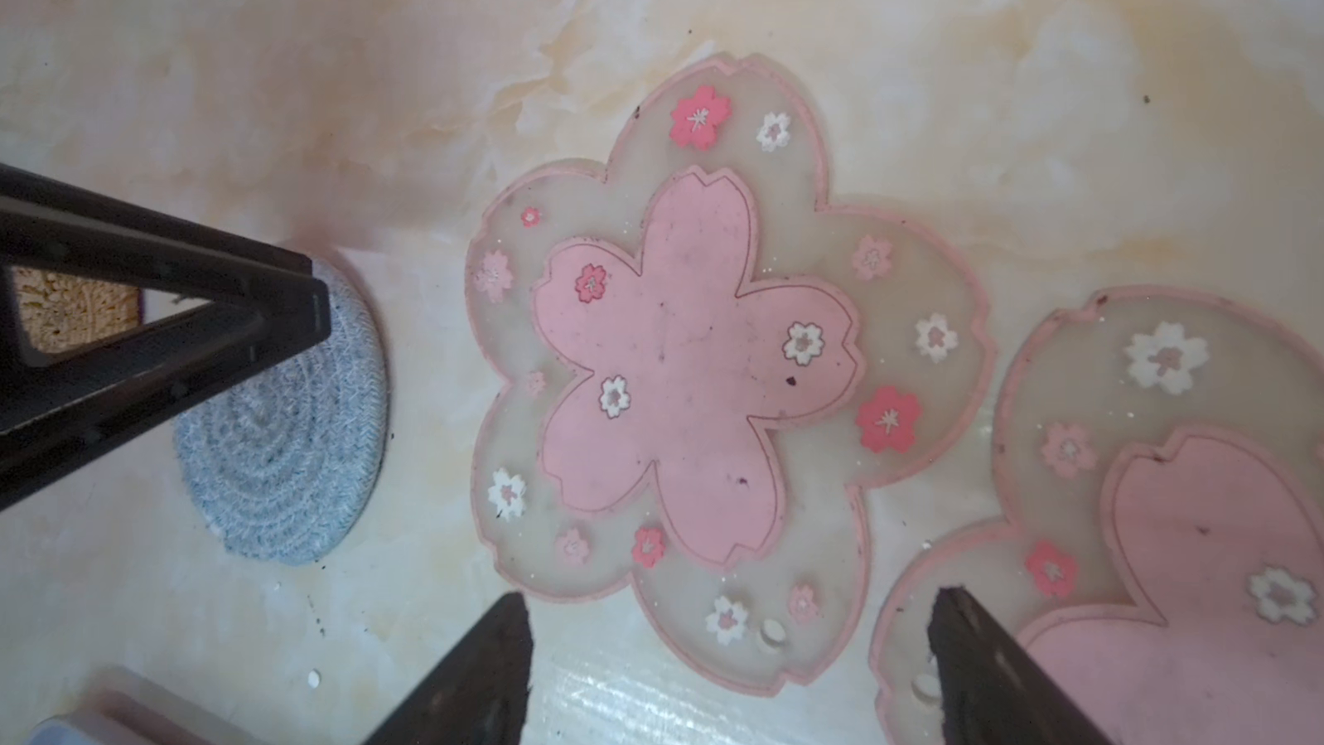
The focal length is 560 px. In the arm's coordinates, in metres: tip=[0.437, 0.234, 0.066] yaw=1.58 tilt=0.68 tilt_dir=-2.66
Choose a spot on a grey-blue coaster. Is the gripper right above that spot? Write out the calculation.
Grey-blue coaster: at (283, 445)
Spot straight below the gripper: (792, 544)
Offset right in the picture ≈ -0.190 m
Offset up in the picture ≈ 0.018 m
Picture right, in the arm's axes = (cos(yaw), sin(yaw)) = (cos(1.58), sin(1.58)) = (-0.009, 1.000)
Picture up, in the arm's axes = (-sin(yaw), cos(yaw)) = (-1.000, -0.009)
Move = offset right × picture right + offset up × picture up = -0.190 × (-0.009, 1.000) + 0.018 × (-1.000, -0.009) = (-0.016, -0.190) m
Goal = tip + move = (0.437, 0.234) + (-0.016, -0.190) = (0.421, 0.044) m
Distance to move = √((-0.016)² + (-0.190)²) = 0.191 m
Lined up (within 0.02 m)? 0.191 ≥ 0.02, so no
